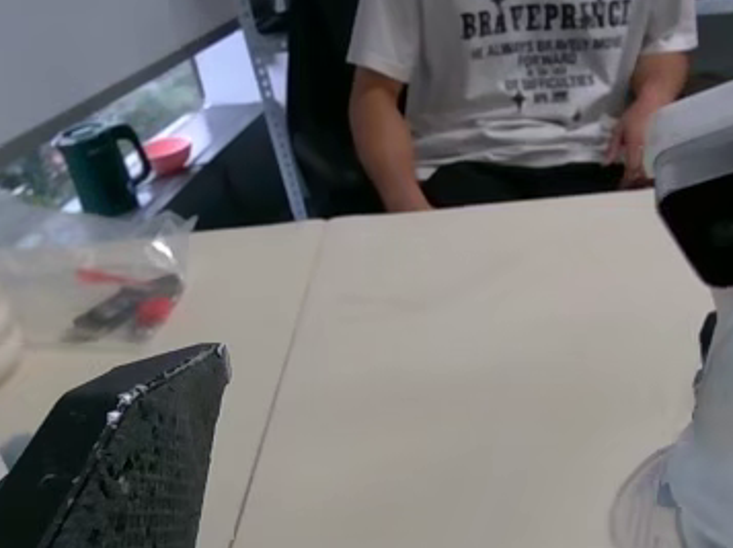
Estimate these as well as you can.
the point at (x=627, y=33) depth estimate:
43.4 in
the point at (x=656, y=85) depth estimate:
44.5 in
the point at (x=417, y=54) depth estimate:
44.2 in
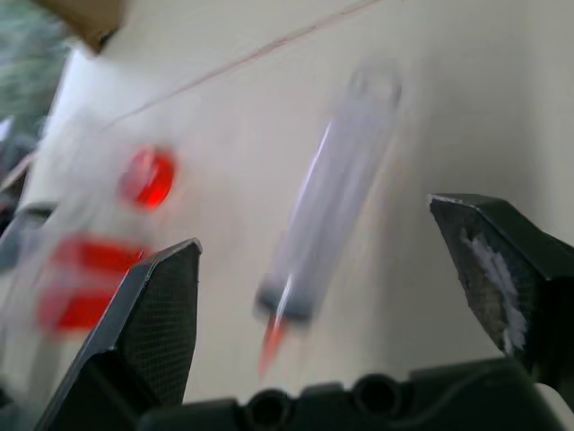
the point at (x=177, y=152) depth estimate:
13.1 in
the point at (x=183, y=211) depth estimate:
11.8 in
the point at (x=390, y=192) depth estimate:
7.5 in
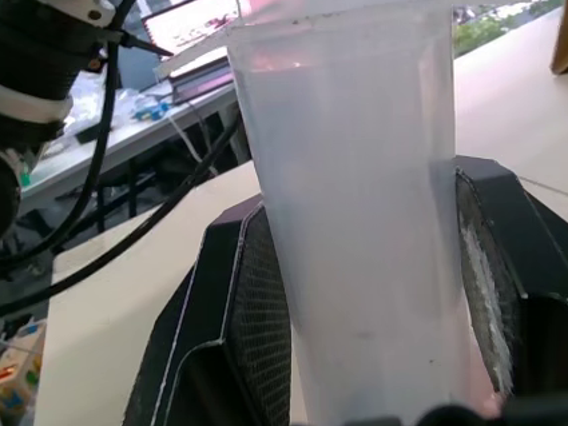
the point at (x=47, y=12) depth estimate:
8.5 in
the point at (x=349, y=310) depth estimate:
3.5 in
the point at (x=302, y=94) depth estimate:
3.1 in
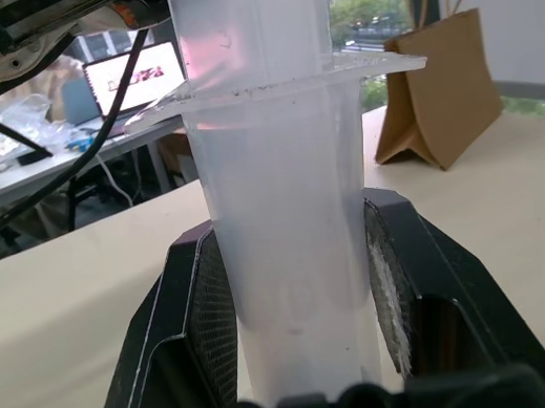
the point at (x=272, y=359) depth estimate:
3.7 in
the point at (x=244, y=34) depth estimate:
2.9 in
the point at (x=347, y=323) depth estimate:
3.6 in
